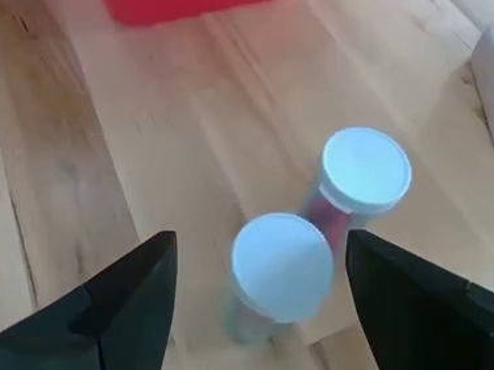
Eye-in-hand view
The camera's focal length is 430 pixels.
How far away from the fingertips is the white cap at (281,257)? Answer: 4 millimetres, roughly.
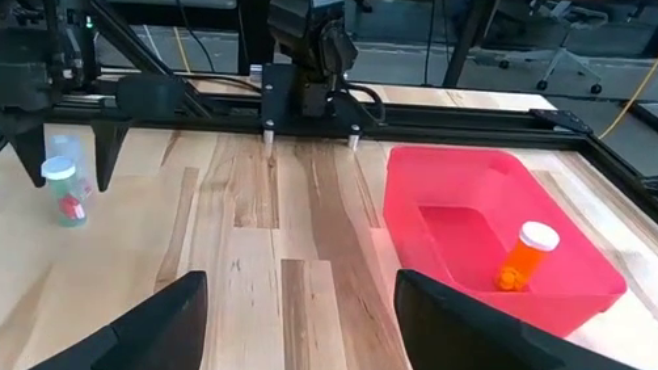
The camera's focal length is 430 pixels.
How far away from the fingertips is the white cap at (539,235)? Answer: 292 millimetres, roughly.
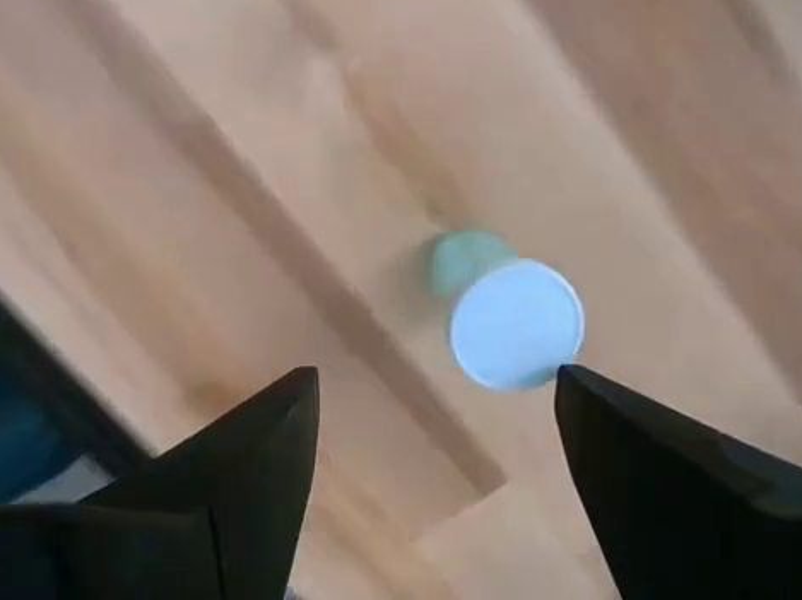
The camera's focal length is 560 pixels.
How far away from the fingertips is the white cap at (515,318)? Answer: 19 millimetres, roughly.
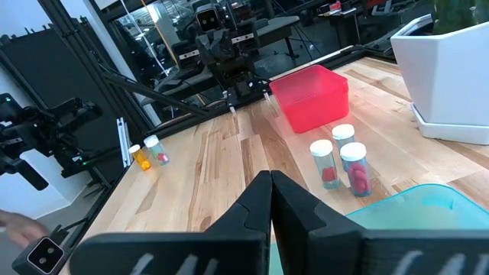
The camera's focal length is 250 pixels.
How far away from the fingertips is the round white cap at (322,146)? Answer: 205 millimetres, roughly.
